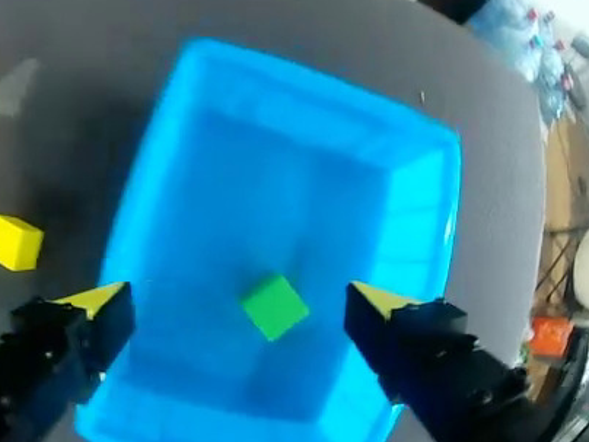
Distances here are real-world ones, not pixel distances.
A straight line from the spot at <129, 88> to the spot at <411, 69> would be 24 centimetres long.
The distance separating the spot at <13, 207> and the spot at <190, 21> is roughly 21 centimetres.
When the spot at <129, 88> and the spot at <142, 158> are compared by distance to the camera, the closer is the spot at <142, 158>.
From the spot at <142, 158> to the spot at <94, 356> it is 9 centimetres.
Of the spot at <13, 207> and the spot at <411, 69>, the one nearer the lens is the spot at <13, 207>.
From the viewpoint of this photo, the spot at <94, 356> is 7 centimetres away.
